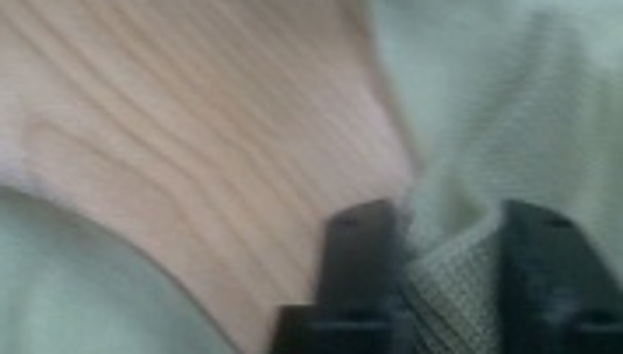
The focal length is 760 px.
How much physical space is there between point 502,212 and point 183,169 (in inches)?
2.00

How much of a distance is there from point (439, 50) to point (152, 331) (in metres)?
0.06

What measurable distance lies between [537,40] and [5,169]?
0.267ft

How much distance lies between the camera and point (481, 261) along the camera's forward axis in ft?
0.30

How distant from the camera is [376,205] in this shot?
10.0 centimetres

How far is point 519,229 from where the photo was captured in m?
0.09

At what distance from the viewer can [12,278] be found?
11.5 centimetres

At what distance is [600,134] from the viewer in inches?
3.88

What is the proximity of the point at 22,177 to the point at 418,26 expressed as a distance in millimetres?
66

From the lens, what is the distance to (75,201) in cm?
11.9

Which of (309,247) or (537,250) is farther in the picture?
(309,247)

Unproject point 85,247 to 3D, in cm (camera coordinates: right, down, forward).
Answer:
(-3.3, 1.1, 11.6)

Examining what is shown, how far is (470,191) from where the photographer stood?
0.10m

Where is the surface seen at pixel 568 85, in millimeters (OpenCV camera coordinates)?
(34, -12, 99)

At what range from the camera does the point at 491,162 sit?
0.10 metres

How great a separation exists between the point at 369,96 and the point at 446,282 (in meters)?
0.04

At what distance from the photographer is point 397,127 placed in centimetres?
12.0

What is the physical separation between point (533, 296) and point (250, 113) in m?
0.06

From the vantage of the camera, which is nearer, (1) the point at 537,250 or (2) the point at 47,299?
(1) the point at 537,250

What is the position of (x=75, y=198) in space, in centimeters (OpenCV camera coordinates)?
(-3.6, 0.3, 11.9)
